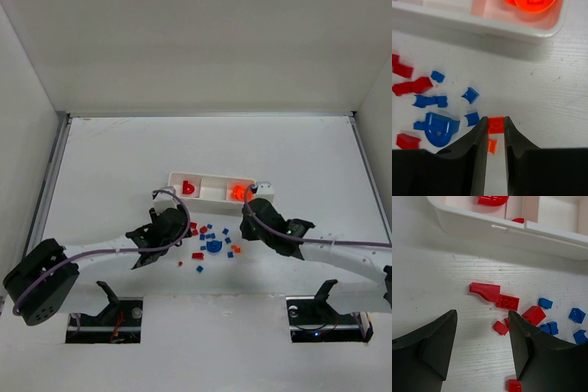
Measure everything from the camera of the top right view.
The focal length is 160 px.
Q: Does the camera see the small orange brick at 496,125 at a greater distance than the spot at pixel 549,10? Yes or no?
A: no
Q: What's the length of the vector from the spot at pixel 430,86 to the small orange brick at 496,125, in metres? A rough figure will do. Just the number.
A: 0.12
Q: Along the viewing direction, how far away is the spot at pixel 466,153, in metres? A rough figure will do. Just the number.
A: 0.07
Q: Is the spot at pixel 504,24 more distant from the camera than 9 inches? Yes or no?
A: no
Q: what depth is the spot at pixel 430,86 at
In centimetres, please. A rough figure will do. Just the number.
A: 22
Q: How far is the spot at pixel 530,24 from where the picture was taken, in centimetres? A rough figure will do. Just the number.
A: 19
